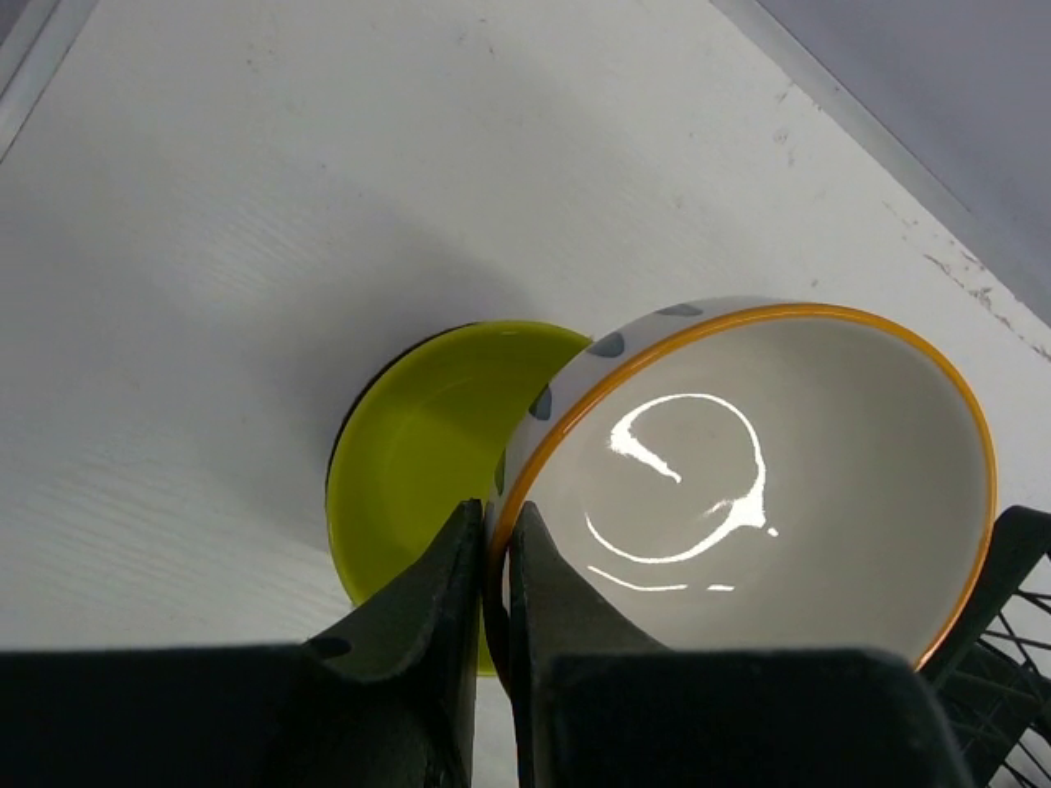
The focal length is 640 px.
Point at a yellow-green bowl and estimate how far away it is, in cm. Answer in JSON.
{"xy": [424, 434], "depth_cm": 22.4}
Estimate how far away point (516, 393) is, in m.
0.228
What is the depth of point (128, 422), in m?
0.229
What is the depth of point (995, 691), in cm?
34.7
